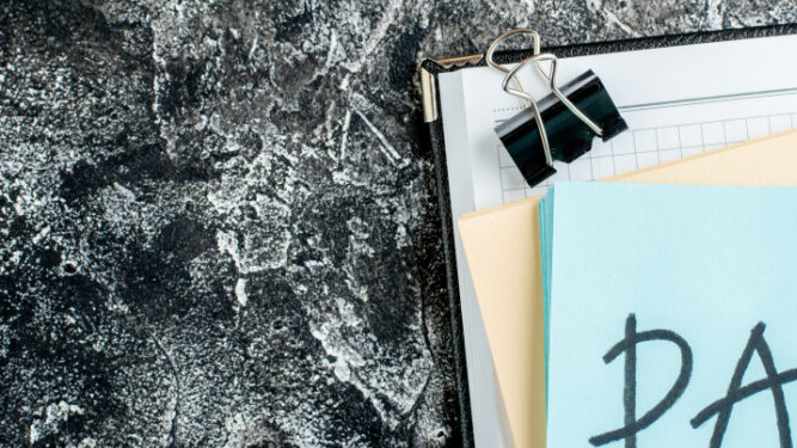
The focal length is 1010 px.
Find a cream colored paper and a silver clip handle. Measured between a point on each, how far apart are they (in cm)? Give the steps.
Cream colored paper: at (520, 263), depth: about 23.0 cm
Silver clip handle: at (544, 74), depth: about 23.9 cm
Offset in the image plane: about 4.4 cm
Depth offset = 23.9 - 23.0 = 0.9 cm
Straight-line distance = sqrt(offset in the image plane^2 + depth offset^2) = sqrt(4.4^2 + 0.9^2) = 4.5 cm
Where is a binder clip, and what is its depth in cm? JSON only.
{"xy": [552, 114], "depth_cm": 23.4}
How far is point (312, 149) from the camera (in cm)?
24.5
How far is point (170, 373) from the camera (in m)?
0.244
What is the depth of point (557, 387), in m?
0.225
